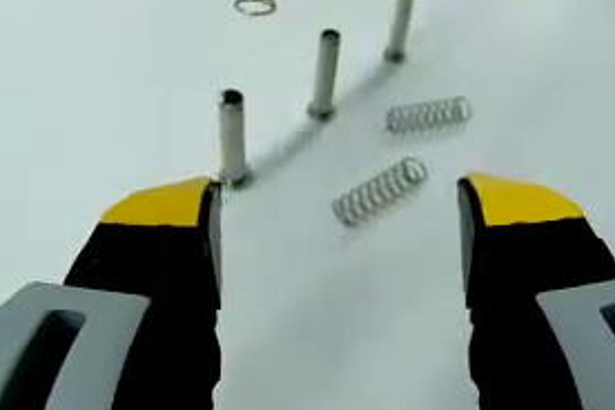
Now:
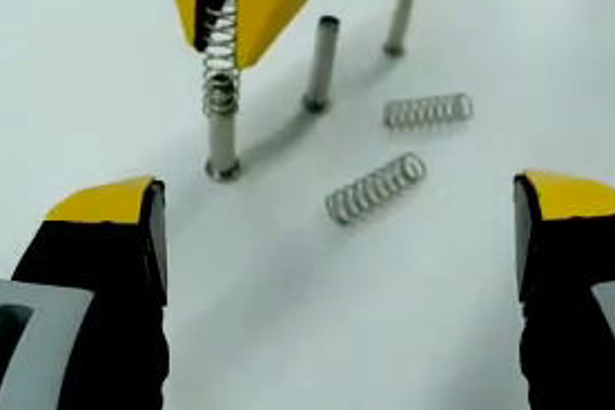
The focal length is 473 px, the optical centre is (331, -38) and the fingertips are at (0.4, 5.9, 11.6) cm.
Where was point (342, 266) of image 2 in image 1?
[348, 269]
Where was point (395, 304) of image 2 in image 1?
[399, 301]
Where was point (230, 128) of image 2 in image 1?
[241, 138]
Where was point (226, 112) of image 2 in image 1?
[236, 123]
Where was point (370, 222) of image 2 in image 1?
[374, 224]
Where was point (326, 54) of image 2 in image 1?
[329, 64]
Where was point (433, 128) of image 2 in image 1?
[433, 131]
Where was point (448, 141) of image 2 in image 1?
[448, 143]
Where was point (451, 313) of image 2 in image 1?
[451, 314]
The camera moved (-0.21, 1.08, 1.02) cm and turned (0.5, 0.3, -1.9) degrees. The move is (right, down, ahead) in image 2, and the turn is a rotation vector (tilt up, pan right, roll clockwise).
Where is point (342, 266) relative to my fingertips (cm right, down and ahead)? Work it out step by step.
In image 1: (348, 269)
Lens distortion: too large to triangulate
Estimated depth ≈ 17.2 cm
Right of the camera ≈ 0.4 cm
Down from the camera ≈ 13.0 cm
From the fingertips = (right, down, depth) - fingertips = (0.4, 13.0, 17.2) - (0.4, 5.9, 11.6) = (0.0, 7.1, 5.6) cm
Between the fingers? no
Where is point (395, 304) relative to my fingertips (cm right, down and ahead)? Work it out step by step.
In image 1: (399, 301)
Lens distortion: noticeable, but triangulation still works here
With the camera's turn undone = (399, 301) rotated by (-0.5, -0.3, 1.9) degrees = (385, 309)
Parallax in x = 385 - 395 = -10 px
Pixels from centre = 385 - 331 = 54 px
Depth = (focal length * move right - pixels from centre * move ahead) / parallax = (473 * (-0.21) - 54 * 1.02) / (-10) = (-99.33 - 55.08) / (-10) = -154.41 / (-10) = 15.4 cm
Right of the camera ≈ 2.6 cm
Down from the camera ≈ 13.8 cm
From the fingertips = (right, down, depth) - fingertips = (2.6, 13.8, 15.4) - (0.4, 5.9, 11.6) = (2.2, 7.9, 3.8) cm
Between the fingers? no
